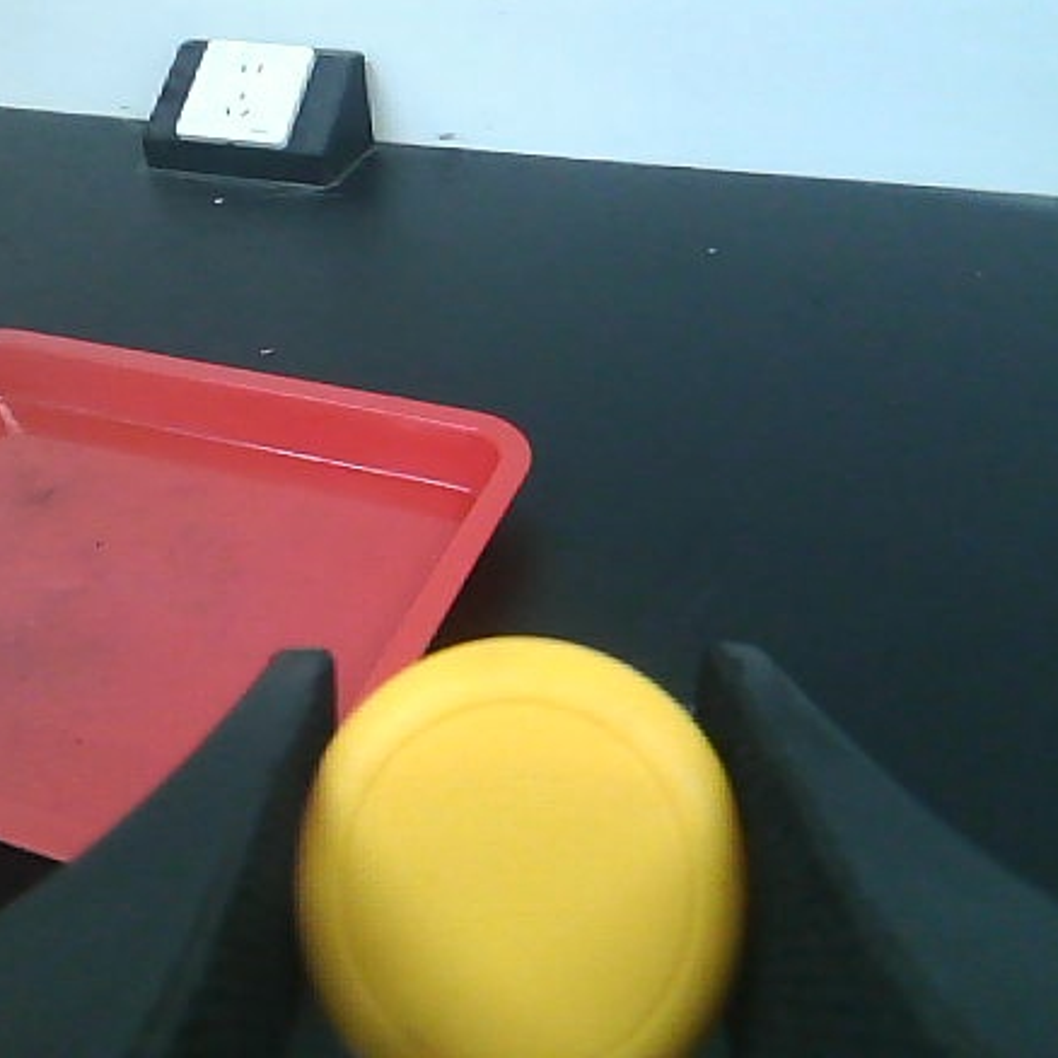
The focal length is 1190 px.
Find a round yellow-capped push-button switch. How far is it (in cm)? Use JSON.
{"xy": [520, 865], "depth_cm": 8.4}
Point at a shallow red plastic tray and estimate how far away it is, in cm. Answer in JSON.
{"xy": [30, 561], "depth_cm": 52.5}
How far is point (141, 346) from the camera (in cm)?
68.0
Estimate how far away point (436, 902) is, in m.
0.074
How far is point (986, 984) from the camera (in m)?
0.066
